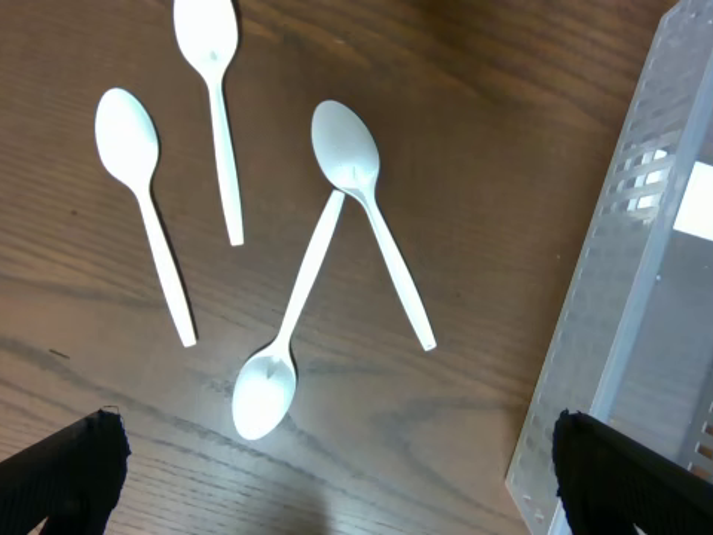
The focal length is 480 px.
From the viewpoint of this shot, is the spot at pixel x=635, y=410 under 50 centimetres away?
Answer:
yep
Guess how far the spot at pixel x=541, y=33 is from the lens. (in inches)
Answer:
about 12.0 inches
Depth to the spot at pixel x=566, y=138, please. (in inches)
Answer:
about 12.2 inches
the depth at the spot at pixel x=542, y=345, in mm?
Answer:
about 313 millimetres
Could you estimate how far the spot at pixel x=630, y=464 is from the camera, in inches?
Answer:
about 2.9 inches
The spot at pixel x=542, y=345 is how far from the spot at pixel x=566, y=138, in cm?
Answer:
about 13.2 centimetres
